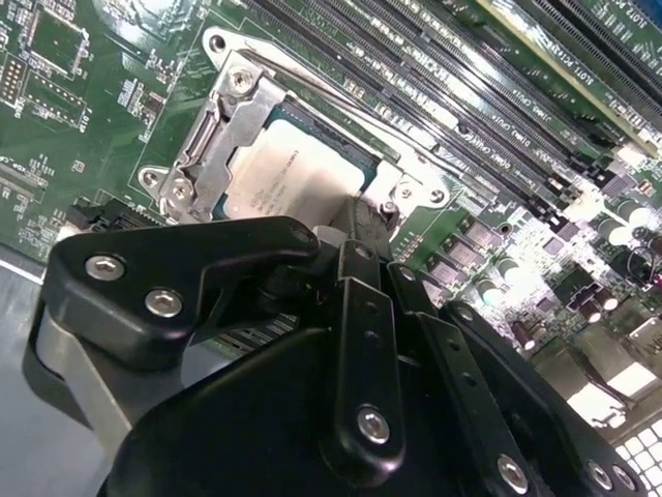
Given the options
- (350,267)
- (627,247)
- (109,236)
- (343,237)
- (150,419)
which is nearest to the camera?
(150,419)

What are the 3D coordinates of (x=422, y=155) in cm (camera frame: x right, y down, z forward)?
(3.4, -3.3, 15.1)

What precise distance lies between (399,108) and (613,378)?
0.451 ft

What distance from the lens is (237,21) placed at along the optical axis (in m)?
0.13

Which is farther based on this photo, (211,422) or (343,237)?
(343,237)

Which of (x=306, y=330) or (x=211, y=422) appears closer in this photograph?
(x=211, y=422)

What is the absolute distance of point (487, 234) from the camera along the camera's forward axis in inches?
6.24

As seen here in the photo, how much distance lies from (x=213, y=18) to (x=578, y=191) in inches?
5.44

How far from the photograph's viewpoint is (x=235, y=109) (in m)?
0.14

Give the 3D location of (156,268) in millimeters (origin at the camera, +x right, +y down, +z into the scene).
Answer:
(-33, 4, 78)

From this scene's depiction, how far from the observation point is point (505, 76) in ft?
0.45

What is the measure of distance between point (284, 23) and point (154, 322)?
10.7 cm

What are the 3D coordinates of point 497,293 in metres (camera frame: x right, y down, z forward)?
(0.070, 0.020, 0.170)

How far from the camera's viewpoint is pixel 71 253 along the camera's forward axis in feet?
0.23

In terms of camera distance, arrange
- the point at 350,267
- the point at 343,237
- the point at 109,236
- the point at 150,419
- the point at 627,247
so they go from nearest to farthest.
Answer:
1. the point at 150,419
2. the point at 109,236
3. the point at 350,267
4. the point at 343,237
5. the point at 627,247

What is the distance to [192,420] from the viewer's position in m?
0.06

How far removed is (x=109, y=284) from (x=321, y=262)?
5.8cm

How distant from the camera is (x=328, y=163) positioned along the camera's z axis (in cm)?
14.3

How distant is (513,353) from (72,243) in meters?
0.11

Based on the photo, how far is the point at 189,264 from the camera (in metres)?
0.08

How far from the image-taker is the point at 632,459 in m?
0.16

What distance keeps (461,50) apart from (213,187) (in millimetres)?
98

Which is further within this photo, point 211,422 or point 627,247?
point 627,247
